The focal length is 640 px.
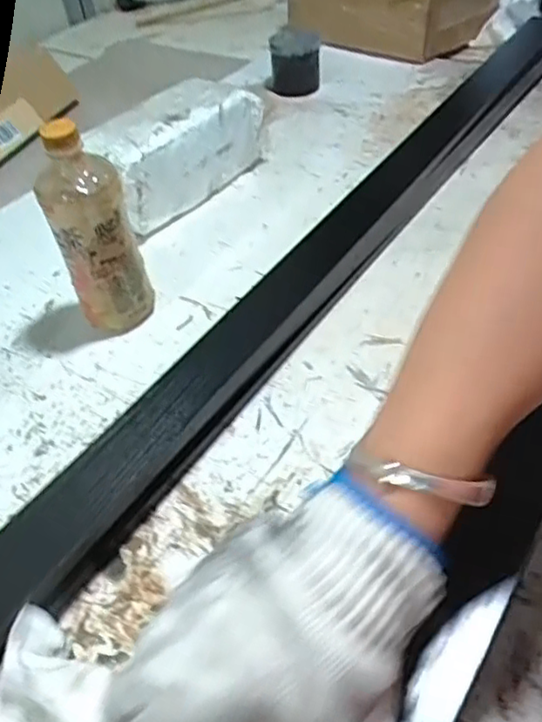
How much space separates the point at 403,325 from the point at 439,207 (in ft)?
0.721

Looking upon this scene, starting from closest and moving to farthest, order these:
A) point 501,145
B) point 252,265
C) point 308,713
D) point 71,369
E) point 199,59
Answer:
point 308,713, point 71,369, point 252,265, point 501,145, point 199,59

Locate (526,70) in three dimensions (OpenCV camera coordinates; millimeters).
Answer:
(368, -417, 925)

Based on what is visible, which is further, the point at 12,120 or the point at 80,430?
the point at 12,120

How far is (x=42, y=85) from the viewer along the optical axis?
104.4 centimetres

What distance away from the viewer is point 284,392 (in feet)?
1.869

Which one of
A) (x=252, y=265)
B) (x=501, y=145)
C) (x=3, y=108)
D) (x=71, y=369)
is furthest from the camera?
(x=3, y=108)

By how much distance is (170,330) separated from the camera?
2.126 ft

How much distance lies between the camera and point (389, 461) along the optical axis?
26.5 centimetres

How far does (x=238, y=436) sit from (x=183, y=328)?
160 millimetres

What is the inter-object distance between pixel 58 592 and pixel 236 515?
0.444ft

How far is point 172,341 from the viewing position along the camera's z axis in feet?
2.079

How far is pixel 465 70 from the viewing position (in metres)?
1.066

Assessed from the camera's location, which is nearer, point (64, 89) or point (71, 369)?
point (71, 369)

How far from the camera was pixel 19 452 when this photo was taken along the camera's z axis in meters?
0.545

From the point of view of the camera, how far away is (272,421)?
1.784ft

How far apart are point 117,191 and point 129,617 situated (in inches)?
13.93

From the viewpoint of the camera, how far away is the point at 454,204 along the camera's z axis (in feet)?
2.545

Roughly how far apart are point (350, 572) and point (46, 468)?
35.7 centimetres

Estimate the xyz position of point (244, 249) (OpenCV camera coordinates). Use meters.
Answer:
(-0.031, -0.130, 0.745)

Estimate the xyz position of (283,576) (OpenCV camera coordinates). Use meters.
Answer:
(0.005, 0.085, 0.249)

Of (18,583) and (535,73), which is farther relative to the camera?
(535,73)

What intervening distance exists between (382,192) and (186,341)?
0.335 m
